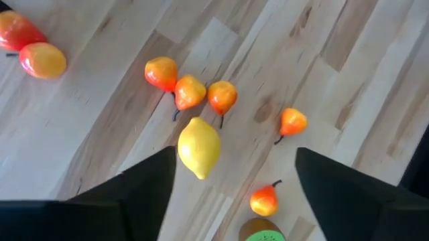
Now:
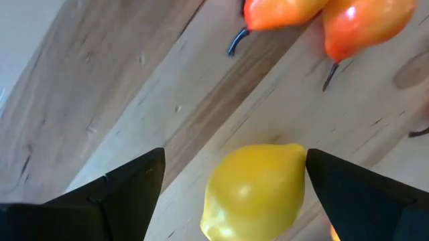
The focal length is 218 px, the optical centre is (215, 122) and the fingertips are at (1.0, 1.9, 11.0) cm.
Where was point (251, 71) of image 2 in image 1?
[185, 126]
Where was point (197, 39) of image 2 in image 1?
[158, 117]
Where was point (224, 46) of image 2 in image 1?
[170, 118]
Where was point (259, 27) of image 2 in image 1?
[182, 109]
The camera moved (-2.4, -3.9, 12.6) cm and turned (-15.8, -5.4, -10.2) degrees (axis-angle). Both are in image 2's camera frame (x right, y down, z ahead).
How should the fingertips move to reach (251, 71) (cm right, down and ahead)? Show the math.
Match in image 1: (185, 126)
Lens distortion: small
Without the rotation = (185, 126) rotated by (15.8, 5.4, 10.2) degrees = (210, 61)
Parallax in x = 210 - 251 = -41 px
Pixels from centre = 210 - 215 = -5 px
Depth = (focal length * move right - pixels from centre * move ahead) / parallax = (218 * (-2.4) - (-5) * 12.6) / (-41) = (-523.2 - (-63)) / (-41) = -460.2 / (-41) = 11.2 cm
Right of the camera = (x - centre x) * depth / focal length = (251 - 215) * 11.2 / 218 = 1.8 cm
Down from the camera = (y - centre y) * depth / focal length = (71 - 122) * 11.2 / 218 = -2.6 cm
Offset = (right, down, depth) - fingertips = (1.8, -2.6, 11.2) - (1.0, 1.9, 11.0) = (0.8, -4.5, 0.2) cm
Would closing now pinch that exact spot? no
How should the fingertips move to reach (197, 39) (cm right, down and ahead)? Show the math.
Match in image 1: (158, 117)
Lens distortion: small, but there's too little parallax to triangulate reliably
Depth: about 10.0 cm
Right of the camera = (x - centre x) * depth / focal length = (197 - 215) * 10.0 / 218 = -0.8 cm
Down from the camera = (y - centre y) * depth / focal length = (39 - 122) * 10.0 / 218 = -3.8 cm
Offset = (right, down, depth) - fingertips = (-0.8, -3.8, 10.0) - (1.0, 1.9, 11.0) = (-1.8, -5.7, -1.0) cm
Would closing now pinch that exact spot? no
